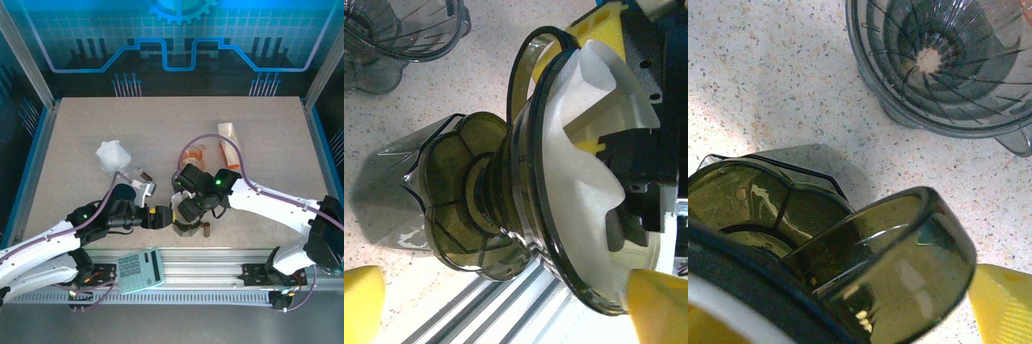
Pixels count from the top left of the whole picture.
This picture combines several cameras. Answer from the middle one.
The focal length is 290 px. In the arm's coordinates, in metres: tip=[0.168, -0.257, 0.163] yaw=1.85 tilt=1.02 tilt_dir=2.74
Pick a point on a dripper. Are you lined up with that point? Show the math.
Dripper: at (478, 215)
Where the gripper would land if lowered vertically: (347, 264)
Error right in the picture ≈ 0.030 m
Error up in the picture ≈ 0.029 m
Picture right, in the arm's axes = (cos(yaw), sin(yaw)) = (cos(1.85), sin(1.85)) = (-0.276, 0.961)
Picture up, in the arm's axes = (-sin(yaw), cos(yaw)) = (-0.961, -0.276)
Move = error right * picture right + error up * picture up = 0.030 * (-0.276, 0.961) + 0.029 * (-0.961, -0.276) = (-0.036, 0.021) m
Target = tip + move = (0.168, -0.257) + (-0.036, 0.021) = (0.132, -0.236) m
Distance to move = sqrt((-0.036)^2 + 0.021^2) = 0.042 m
Lined up (within 0.02 m)? 0.042 >= 0.02, so no
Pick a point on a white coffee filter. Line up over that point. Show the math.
White coffee filter: at (582, 178)
Where the gripper would land if lowered vertically: (347, 264)
Error right in the picture ≈ 0.004 m
Error up in the picture ≈ 0.031 m
Picture right, in the arm's axes = (cos(yaw), sin(yaw)) = (cos(1.85), sin(1.85)) = (-0.276, 0.961)
Picture up, in the arm's axes = (-sin(yaw), cos(yaw)) = (-0.961, -0.276)
Move = error right * picture right + error up * picture up = 0.004 * (-0.276, 0.961) + 0.031 * (-0.961, -0.276) = (-0.031, -0.005) m
Target = tip + move = (0.168, -0.257) + (-0.031, -0.005) = (0.137, -0.262) m
Distance to move = sqrt((-0.031)^2 + (-0.005)^2) = 0.031 m
Lined up before moving (within 0.02 m)? 0.031 >= 0.02, so no
